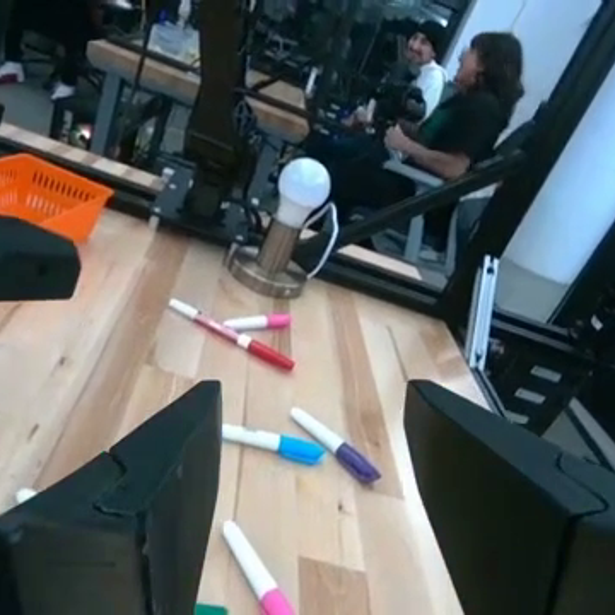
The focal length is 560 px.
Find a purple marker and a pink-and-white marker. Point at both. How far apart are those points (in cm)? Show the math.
Purple marker: at (354, 462), depth ~ 42.7 cm
Pink-and-white marker: at (240, 545), depth ~ 32.7 cm
Difference in the image plane ~ 8.6 cm
Depth difference = 42.7 - 32.7 = 10.0 cm
Distance = sqrt(difference in the image plane**2 + depth difference**2) = sqrt(8.6**2 + 10.0**2) = 13.2 cm
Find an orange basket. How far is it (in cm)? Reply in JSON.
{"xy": [31, 190], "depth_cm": 60.9}
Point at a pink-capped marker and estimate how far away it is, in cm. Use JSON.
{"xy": [267, 322], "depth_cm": 57.3}
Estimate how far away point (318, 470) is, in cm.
41.8
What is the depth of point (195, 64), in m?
1.978
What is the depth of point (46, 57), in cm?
341.9
